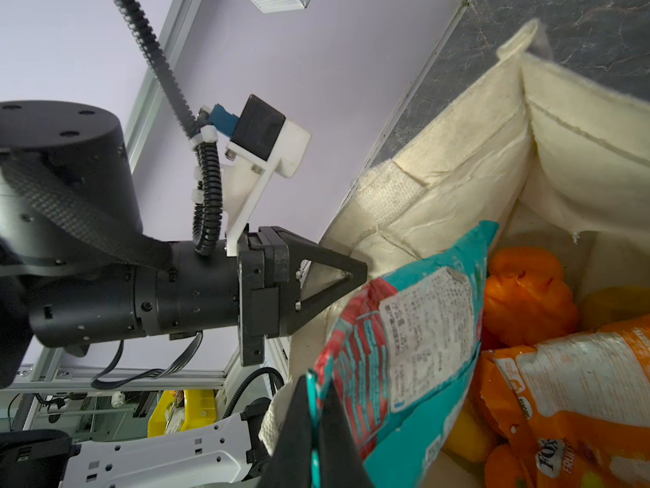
Please tell me the depth of the spot at column 378, row 199 as seen from the camera. Tell me briefly.
Estimated at 19.7 cm.
depth from camera for the spot at column 628, row 17
Tell me briefly.
31.9 cm from the camera.
What's the camera depth reading for the spot at column 2, row 383? Answer in a sentence.
I'd estimate 13.0 cm.
Measured from the camera, is the spot at column 323, row 61 farther than the spot at column 404, row 254? Return a boolean.
True
